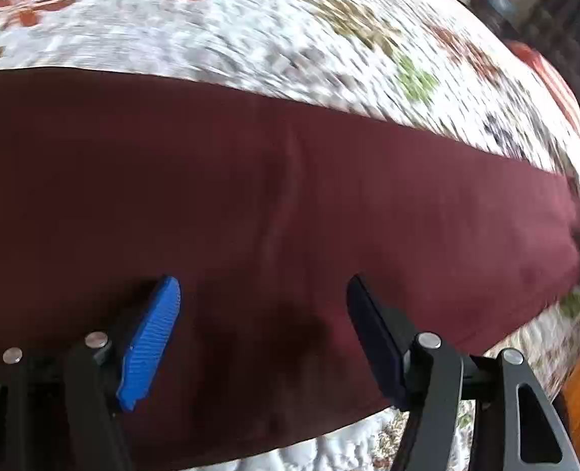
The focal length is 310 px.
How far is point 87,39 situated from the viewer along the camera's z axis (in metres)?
0.165

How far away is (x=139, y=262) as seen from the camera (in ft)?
0.342

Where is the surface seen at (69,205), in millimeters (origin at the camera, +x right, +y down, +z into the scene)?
(-85, -10, 98)

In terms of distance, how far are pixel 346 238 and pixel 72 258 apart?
0.117 m

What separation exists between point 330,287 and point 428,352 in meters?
0.065

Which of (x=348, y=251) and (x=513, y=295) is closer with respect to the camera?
(x=348, y=251)

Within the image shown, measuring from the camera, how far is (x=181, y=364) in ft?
0.327

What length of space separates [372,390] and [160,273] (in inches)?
3.89

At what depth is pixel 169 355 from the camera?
100 mm

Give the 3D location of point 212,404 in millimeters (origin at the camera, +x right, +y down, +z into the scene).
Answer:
(-27, 62, 98)

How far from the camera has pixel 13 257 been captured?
0.269ft

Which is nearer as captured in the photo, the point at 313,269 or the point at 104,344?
the point at 104,344

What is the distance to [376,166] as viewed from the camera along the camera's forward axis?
0.550ft

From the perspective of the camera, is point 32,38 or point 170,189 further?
point 32,38

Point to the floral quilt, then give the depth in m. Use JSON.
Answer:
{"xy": [171, 19], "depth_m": 0.200}

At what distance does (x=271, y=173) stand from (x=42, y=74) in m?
0.137

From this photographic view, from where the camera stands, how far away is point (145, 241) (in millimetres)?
108

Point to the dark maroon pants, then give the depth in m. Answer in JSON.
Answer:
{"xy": [211, 195], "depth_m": 0.125}

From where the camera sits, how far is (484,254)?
0.593 ft
